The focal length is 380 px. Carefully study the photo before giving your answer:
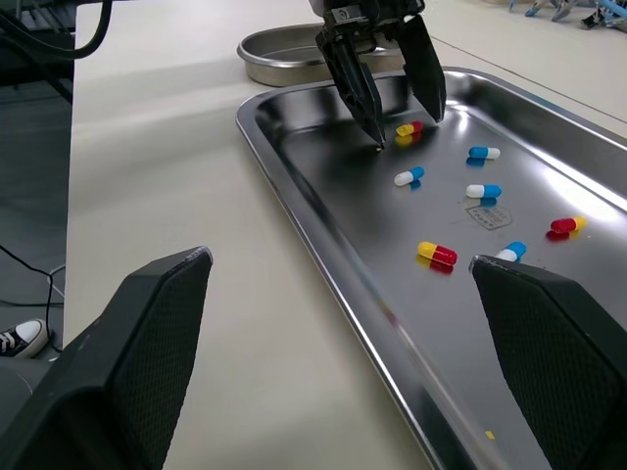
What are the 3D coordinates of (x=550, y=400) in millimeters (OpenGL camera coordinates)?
(45, -30, -70)

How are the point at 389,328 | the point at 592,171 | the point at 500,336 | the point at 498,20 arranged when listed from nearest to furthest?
the point at 500,336
the point at 389,328
the point at 592,171
the point at 498,20

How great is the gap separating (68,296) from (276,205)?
0.109m

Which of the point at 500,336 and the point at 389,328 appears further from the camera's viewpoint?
the point at 389,328

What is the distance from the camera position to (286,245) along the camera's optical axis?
189mm

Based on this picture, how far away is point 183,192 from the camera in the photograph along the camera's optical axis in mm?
223

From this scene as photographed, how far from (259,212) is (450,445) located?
0.470 ft

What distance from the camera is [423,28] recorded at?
0.257m

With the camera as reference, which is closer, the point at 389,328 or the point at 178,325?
the point at 178,325

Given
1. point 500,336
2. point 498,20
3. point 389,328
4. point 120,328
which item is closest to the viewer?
point 120,328

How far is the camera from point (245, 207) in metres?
0.212

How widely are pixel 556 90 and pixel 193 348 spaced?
392 mm

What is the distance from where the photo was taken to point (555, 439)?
2.73 inches

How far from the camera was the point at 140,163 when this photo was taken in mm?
247

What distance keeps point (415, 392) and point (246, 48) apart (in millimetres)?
361

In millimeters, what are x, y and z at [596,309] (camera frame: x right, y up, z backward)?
(52, -13, -68)

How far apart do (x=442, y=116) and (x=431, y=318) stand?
179 mm

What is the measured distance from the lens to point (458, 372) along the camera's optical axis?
0.139 meters

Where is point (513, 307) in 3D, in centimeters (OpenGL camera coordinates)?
(4.4, -1.5, -8.2)

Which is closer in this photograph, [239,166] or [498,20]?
[239,166]

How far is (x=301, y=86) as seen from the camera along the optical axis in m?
0.282

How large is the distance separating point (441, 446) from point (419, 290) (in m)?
0.078

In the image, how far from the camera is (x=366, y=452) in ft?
0.393
